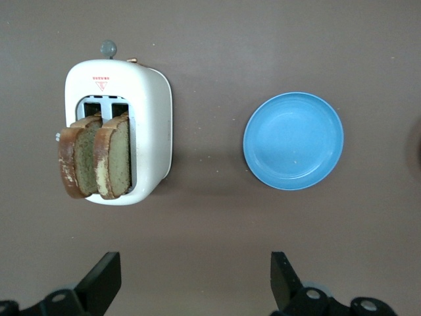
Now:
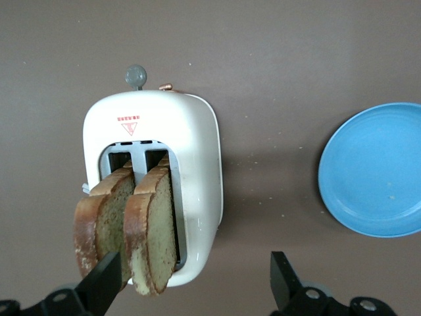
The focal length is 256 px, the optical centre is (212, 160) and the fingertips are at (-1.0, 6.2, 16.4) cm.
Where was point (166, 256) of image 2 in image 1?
[121, 177]
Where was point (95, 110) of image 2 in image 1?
[75, 69]
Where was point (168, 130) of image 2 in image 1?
[129, 90]
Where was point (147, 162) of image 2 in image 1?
[112, 112]
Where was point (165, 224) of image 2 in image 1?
[122, 155]
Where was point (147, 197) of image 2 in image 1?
[110, 130]
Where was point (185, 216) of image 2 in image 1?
[137, 152]
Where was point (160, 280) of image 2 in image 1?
[115, 188]
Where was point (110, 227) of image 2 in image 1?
[83, 150]
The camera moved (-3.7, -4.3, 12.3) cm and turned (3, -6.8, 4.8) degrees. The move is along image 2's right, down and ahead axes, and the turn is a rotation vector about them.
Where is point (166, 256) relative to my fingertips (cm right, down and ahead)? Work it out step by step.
In image 1: (121, 177)
Lens distortion: small
With the camera's turn undone = (121, 177) rotated by (-3, 6.8, -4.8) degrees = (156, 196)
Disparity in y = 196 - 256 = -60 px
Pixels from centre = 196 - 160 = 36 px
Depth = (focal length × move down - pixels from centre × move ahead) / disparity = (256 × (-4.3) - 36 × 12.3) / (-60) = (-1100.8 - 442.8) / (-60) = -1543.6 / (-60) = 25.7 cm
Right of the camera = (x - centre x) × depth / focal length = (166 - 212) × 25.7 / 256 = -4.6 cm
Down from the camera = (y - centre y) × depth / focal length = (256 - 160) × 25.7 / 256 = 9.6 cm
Offset = (right, down, depth) - fingertips = (-4.6, 9.6, 25.7) - (-1.0, 6.2, 16.4) = (-3.6, 3.4, 9.3) cm
Between the fingers? no
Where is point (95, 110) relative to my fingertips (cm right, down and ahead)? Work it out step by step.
In image 1: (75, 69)
Lens distortion: small, but the point shifts too little to triangulate reliably
Estimated depth ≈ 26.0 cm
Right of the camera ≈ -12.1 cm
Down from the camera ≈ -5.2 cm
Offset = (right, down, depth) - fingertips = (-12.1, -5.2, 26.0) - (-1.0, 6.2, 16.4) = (-11.1, -11.4, 9.6) cm
Between the fingers? no
